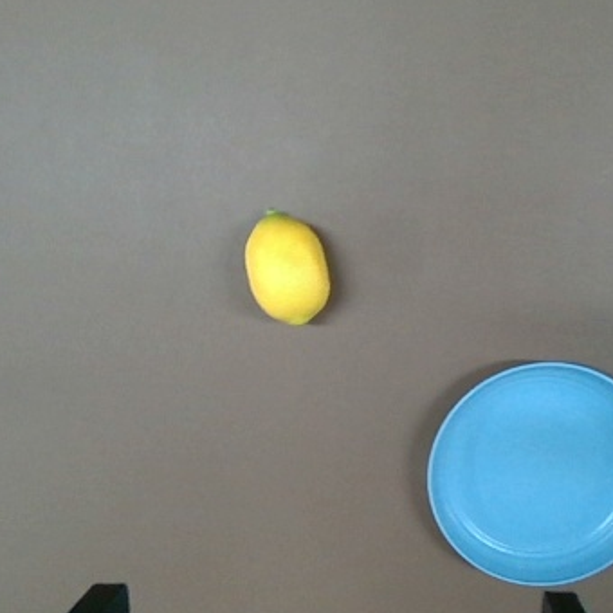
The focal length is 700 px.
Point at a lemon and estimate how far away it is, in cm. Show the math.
Pixel: (289, 276)
Edges: (275, 211), (298, 324)
Apparent size = sqrt((298 - 275)^2 + (324 - 211)^2) = 115 px
Physical size: about 9.1 cm
Distance = focal length * physical size / apparent size = 700 * 9.1 / 115 = 55.4 cm
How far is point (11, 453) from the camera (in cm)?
62.3
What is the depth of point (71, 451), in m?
0.622
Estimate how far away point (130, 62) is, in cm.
56.1
